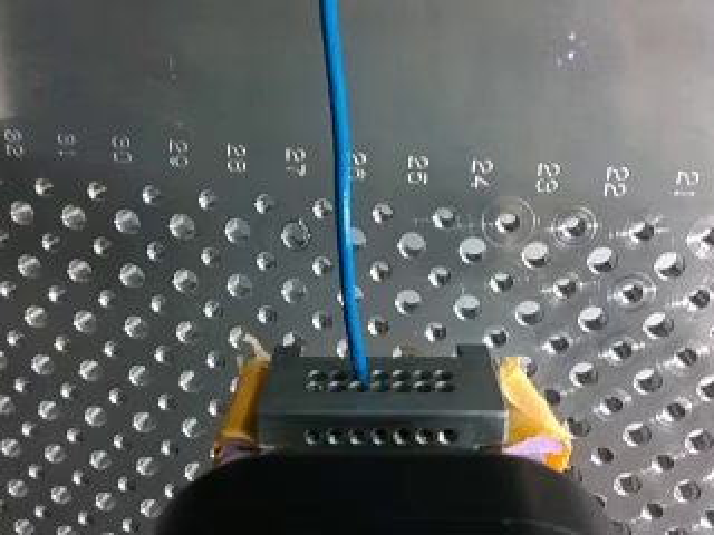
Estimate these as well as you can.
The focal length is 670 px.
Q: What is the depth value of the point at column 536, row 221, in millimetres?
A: 211 mm
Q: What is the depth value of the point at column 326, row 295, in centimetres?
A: 23.2 cm
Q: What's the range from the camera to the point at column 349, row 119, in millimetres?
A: 212 mm
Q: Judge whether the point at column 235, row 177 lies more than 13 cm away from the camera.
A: yes
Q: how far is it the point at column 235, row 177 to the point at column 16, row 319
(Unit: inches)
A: 4.2 in
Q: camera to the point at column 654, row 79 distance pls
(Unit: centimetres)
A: 19.3 cm
